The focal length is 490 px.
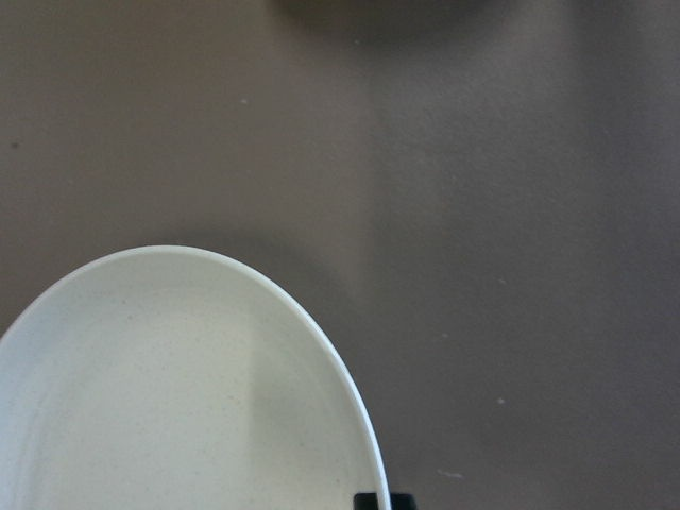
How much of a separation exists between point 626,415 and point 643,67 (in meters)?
0.136

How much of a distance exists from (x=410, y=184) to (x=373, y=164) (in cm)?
1.9

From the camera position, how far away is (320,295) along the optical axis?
0.208 metres

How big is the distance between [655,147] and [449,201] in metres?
0.079

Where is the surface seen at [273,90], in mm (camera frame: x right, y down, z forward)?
(-33, -79, 237)

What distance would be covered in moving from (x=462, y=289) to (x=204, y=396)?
0.380 ft

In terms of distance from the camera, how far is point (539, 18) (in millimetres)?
212

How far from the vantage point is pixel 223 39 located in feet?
0.826

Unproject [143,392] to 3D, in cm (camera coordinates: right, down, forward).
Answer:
(-8.6, 6.1, 21.5)

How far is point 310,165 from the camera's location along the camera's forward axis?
0.733ft

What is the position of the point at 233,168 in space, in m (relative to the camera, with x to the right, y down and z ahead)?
(-0.051, -0.040, 0.233)

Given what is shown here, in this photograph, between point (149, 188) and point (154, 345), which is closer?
point (154, 345)

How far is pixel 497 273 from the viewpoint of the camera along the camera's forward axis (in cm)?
19.2

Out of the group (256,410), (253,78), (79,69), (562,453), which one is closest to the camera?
(562,453)

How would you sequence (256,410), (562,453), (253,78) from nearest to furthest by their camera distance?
(562,453) < (256,410) < (253,78)

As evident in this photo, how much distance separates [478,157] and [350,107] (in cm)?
6.3

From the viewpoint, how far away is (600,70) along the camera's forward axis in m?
0.200

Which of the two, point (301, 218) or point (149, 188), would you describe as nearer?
point (301, 218)

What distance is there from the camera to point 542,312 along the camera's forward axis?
18.5 cm

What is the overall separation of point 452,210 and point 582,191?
50 millimetres

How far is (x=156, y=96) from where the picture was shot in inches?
9.99

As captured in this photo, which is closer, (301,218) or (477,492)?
(477,492)

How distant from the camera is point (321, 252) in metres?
0.212
